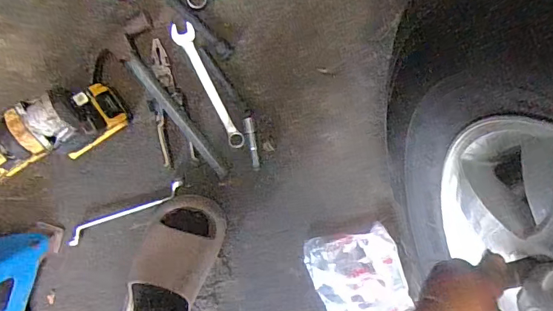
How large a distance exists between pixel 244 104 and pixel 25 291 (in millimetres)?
468

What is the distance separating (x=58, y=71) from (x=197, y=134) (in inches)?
9.61

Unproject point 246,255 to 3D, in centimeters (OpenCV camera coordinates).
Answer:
(-5.1, 17.0, 71.8)

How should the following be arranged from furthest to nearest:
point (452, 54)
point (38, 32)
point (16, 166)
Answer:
point (38, 32) → point (16, 166) → point (452, 54)

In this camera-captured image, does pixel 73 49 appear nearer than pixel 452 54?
No

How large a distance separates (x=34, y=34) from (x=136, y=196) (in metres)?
0.30

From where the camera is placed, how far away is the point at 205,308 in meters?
0.72

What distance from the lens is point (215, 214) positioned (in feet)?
2.28

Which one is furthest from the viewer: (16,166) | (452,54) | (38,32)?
(38,32)

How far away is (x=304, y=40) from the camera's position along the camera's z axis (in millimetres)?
690

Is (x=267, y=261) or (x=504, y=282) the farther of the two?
(x=267, y=261)

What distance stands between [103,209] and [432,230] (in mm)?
518

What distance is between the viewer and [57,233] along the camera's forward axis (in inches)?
27.28

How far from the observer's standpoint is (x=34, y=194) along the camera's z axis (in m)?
0.67

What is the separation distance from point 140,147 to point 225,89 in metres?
0.17

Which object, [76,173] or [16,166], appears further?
[76,173]

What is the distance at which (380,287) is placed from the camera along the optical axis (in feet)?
2.39

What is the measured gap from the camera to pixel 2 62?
2.191ft

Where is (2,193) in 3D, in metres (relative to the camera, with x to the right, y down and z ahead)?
(-0.437, 0.061, 0.668)

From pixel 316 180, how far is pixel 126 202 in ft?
1.05

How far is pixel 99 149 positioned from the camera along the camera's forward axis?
66.9 cm

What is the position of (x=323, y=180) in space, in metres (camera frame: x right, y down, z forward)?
(0.082, 0.043, 0.727)

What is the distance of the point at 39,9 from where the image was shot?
0.65 m
